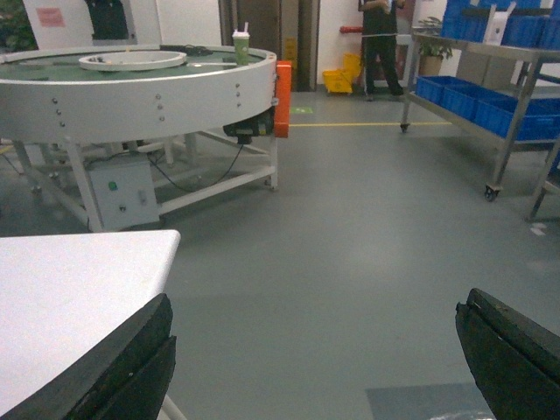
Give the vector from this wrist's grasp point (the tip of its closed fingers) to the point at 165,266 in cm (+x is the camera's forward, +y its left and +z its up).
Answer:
(42.9, 19.1, -4.8)

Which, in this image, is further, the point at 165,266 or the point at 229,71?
the point at 229,71

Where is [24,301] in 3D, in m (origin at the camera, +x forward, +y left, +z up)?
(0.460, 0.342, -0.108)

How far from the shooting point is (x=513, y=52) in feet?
6.847

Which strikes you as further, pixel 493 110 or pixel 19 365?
pixel 493 110

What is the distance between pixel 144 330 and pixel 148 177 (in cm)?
170.9

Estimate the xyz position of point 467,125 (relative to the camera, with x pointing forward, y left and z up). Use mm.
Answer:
(2551, -1300, 677)

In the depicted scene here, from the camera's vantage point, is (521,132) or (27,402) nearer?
(27,402)

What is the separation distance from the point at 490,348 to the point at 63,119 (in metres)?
1.658

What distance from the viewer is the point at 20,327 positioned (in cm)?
42.3

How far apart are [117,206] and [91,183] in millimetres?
153

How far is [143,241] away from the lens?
1.888 feet

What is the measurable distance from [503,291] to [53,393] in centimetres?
187.4

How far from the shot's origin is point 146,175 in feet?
5.419

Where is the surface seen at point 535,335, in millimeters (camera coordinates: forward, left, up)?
(77, -54, -26)

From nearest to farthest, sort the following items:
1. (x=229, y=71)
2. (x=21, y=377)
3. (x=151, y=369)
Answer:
1. (x=151, y=369)
2. (x=21, y=377)
3. (x=229, y=71)

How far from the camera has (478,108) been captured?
248.2 cm

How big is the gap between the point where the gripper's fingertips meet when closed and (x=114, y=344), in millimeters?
52

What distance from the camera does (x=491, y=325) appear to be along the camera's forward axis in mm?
88

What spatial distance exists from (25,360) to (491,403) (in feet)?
1.497

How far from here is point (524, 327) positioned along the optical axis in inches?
3.16

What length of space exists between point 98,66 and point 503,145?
7.828 feet

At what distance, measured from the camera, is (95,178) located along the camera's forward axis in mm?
1554

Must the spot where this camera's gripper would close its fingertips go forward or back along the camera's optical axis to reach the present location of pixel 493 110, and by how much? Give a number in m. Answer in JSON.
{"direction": "forward", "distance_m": 2.227}

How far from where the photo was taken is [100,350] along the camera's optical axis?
76mm

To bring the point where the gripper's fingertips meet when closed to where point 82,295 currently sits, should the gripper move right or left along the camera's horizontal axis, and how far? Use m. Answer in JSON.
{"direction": "left", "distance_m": 0.281}

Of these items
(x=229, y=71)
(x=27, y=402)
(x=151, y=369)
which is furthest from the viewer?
(x=229, y=71)
